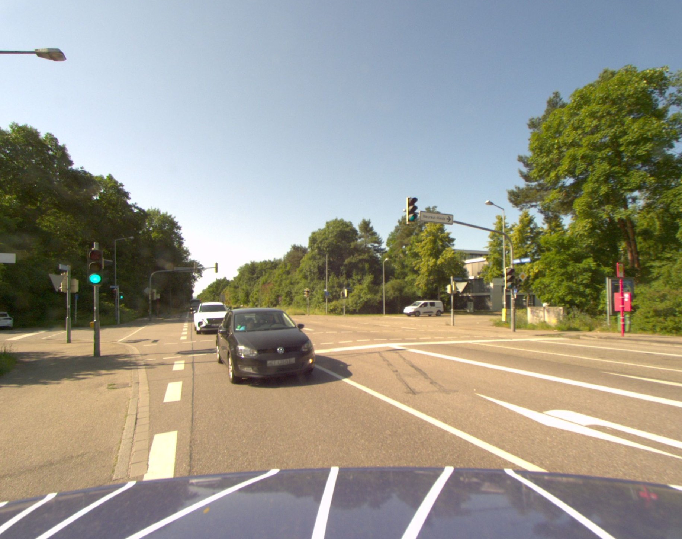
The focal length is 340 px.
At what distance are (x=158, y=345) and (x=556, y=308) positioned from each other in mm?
21509

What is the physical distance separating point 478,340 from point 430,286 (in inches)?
1369

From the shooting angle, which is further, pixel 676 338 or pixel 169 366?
pixel 676 338

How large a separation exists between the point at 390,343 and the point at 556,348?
567 centimetres

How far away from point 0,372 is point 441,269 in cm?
3986

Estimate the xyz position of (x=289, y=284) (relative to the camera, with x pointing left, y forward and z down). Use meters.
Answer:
(10.44, 68.78, 3.10)

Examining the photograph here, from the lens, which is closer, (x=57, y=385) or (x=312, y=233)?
(x=57, y=385)

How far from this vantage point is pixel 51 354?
1221 cm

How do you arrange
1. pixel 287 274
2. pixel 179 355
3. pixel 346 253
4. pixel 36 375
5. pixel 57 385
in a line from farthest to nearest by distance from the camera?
pixel 287 274
pixel 346 253
pixel 179 355
pixel 36 375
pixel 57 385

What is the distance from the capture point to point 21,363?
1050 centimetres

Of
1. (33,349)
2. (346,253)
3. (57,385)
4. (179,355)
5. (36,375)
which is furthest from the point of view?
(346,253)

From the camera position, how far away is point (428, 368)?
7.80m

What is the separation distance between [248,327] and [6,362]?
314 inches

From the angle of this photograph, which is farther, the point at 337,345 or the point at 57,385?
the point at 337,345

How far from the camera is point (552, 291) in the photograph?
22468 millimetres

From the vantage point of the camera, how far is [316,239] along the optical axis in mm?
56684

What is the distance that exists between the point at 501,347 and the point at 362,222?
45797 millimetres

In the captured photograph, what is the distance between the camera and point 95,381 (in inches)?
300

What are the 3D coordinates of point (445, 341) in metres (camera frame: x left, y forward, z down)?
(-4.16, 13.39, 2.88)

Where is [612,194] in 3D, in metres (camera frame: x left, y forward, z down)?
(-15.90, 20.56, -4.30)

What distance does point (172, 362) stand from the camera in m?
9.82

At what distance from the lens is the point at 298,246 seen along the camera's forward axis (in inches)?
2846

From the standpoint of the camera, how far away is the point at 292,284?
2723 inches
